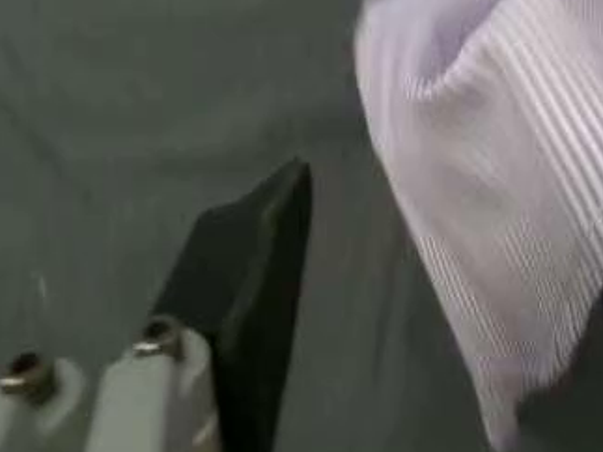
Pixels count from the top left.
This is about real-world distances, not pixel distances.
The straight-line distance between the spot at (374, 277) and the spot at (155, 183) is 0.11 m.
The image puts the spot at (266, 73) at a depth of 0.30 m.
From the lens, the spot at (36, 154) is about 0.31 m away.
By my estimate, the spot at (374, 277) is 0.27 m from the camera.
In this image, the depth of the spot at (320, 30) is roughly 0.30 m.
